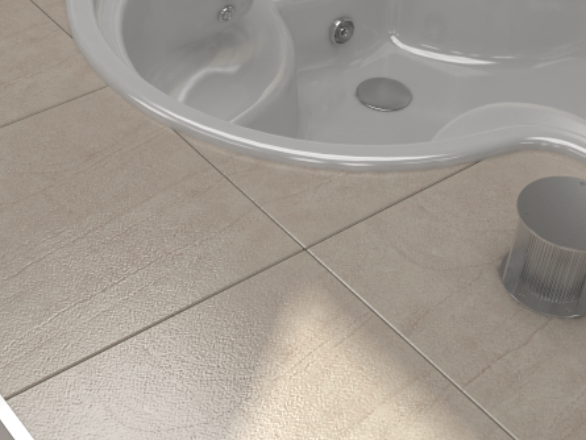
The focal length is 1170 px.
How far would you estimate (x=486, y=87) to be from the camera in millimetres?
3140

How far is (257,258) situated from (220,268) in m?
0.06

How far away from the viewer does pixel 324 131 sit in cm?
296

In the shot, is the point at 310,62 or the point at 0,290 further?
the point at 310,62

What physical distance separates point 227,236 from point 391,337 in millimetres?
293

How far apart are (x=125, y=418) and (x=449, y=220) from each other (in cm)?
60

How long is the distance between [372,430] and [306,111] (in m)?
1.63

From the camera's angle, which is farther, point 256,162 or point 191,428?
point 256,162

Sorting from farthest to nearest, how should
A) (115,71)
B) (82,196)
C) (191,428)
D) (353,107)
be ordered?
(353,107), (115,71), (82,196), (191,428)

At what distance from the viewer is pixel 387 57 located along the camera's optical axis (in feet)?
10.6

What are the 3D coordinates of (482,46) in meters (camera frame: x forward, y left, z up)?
(3.19, -0.51, 0.47)

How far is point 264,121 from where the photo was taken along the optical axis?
2.65 meters

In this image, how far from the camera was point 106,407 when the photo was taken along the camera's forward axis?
1.46 meters

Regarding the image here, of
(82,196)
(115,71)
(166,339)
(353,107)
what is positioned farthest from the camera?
(353,107)

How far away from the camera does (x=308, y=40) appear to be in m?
3.06

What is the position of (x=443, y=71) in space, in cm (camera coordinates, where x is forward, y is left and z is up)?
(318, -40, 40)

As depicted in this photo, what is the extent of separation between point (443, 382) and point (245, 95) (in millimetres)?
1240

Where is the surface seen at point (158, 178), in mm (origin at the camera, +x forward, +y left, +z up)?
(1795, 208, 64)

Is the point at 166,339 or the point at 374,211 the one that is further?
the point at 374,211

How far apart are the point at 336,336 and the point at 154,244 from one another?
30cm

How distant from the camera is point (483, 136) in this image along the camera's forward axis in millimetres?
1896

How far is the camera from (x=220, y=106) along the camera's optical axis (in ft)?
8.52

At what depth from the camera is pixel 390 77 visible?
10.3ft
